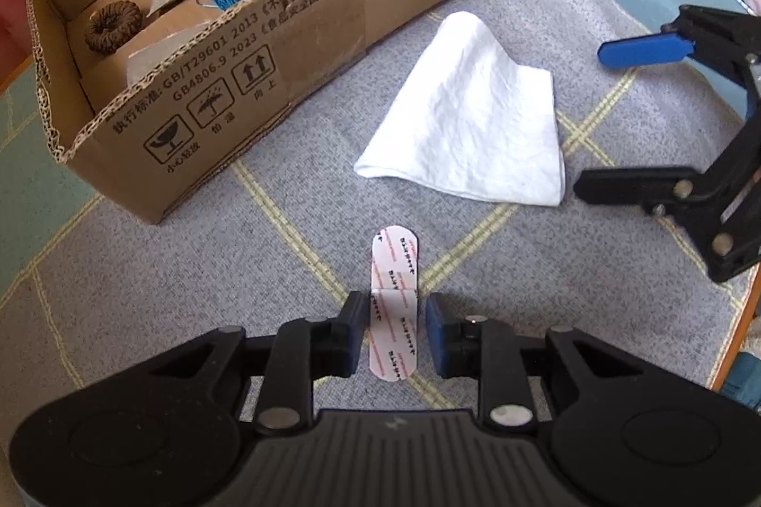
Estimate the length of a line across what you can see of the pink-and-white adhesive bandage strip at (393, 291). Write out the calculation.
Physical size ≈ 7.1 cm
Opposite edges: (392, 381), (395, 226)
Apparent size = sqrt((395 - 392)^2 + (381 - 226)^2) = 155 px
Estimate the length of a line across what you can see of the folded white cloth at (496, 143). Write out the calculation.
Physical size ≈ 9.2 cm
Opposite edges: (402, 86), (565, 185)
Apparent size = sqrt((565 - 402)^2 + (185 - 86)^2) = 191 px
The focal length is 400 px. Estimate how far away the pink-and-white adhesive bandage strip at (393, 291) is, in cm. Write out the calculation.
Depth = focal length * physical size / apparent size = 400 * 7.1 / 155 = 18.3 cm
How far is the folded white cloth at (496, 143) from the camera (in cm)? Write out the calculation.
Depth = focal length * physical size / apparent size = 400 * 9.2 / 191 = 19.3 cm
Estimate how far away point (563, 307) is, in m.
0.171
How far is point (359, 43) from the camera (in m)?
0.208
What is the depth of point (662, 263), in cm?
18.0
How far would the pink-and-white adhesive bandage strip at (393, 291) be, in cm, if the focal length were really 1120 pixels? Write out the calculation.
Depth = focal length * physical size / apparent size = 1120 * 7.1 / 155 = 51.3 cm
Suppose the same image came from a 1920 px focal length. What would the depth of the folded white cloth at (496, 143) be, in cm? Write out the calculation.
Depth = focal length * physical size / apparent size = 1920 * 9.2 / 191 = 92.5 cm
